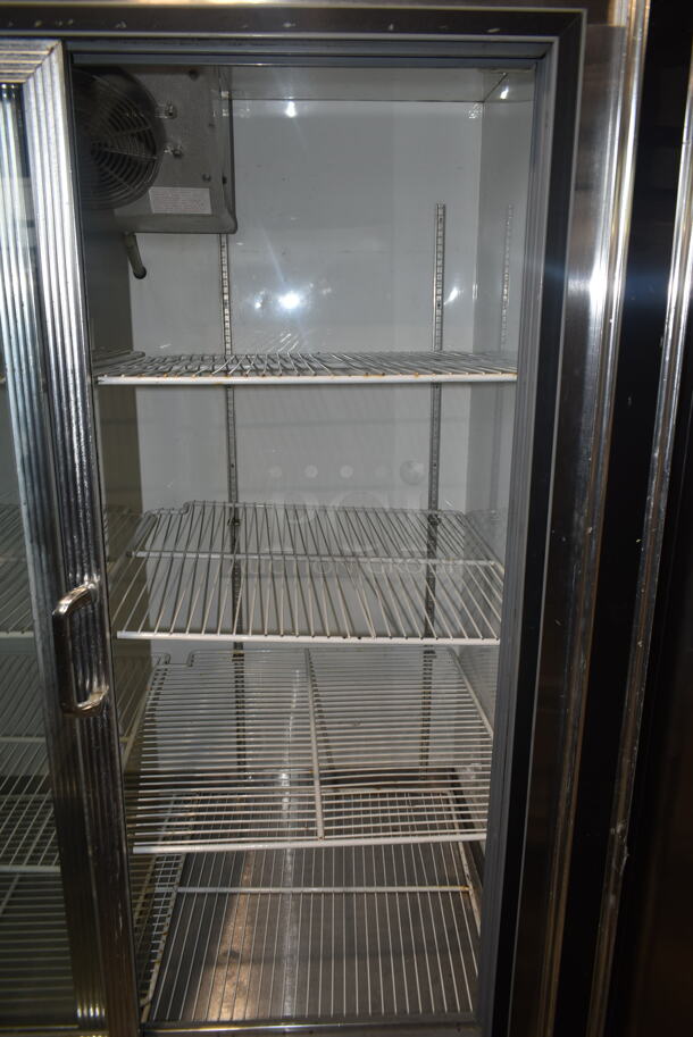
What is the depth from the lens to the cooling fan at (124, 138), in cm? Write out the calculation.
Edge pixels: (102, 67), (119, 208)
Real span across the view ≈ 20.4 cm
Span in pixels = √((119 - 102)² + (208 - 67)²) = 142 px
Focal length ≈ 780 px
Depth = focal length × real span / span in pixels = 780 × 20.4 / 142 = 112.1 cm
